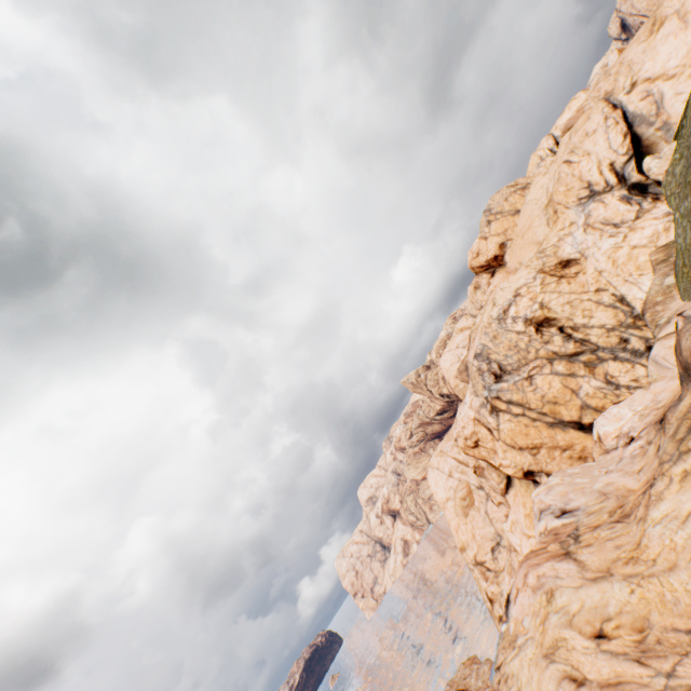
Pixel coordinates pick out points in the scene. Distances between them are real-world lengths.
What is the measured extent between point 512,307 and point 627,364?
991 cm

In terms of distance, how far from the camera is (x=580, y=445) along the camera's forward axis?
2995 centimetres

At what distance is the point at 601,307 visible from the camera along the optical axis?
2886cm

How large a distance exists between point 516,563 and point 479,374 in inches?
802

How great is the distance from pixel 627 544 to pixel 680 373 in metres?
7.87

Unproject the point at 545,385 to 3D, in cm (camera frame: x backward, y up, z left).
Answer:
(-3000, -352, -1739)

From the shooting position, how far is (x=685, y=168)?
21.5m

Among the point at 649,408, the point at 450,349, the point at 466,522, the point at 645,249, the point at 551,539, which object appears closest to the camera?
the point at 551,539

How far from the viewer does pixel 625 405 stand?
68.7 feet

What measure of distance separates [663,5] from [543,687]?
4336cm

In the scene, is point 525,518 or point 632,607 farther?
point 525,518

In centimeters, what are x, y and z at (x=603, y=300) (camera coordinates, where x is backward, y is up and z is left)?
(-2888, 374, -2152)

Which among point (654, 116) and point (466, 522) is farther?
point (466, 522)

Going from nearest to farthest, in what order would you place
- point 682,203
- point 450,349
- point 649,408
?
point 649,408 → point 682,203 → point 450,349

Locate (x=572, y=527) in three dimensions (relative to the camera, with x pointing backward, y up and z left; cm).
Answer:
(-1562, -823, -1028)

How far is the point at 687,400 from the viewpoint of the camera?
13.4 metres

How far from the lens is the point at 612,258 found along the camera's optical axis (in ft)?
94.3

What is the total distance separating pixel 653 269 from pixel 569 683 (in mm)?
28476

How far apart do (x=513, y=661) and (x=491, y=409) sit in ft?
78.5

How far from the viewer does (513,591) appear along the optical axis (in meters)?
15.2

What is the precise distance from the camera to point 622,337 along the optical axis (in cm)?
2738

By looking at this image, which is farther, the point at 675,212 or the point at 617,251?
the point at 617,251

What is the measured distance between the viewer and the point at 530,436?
32.4 m
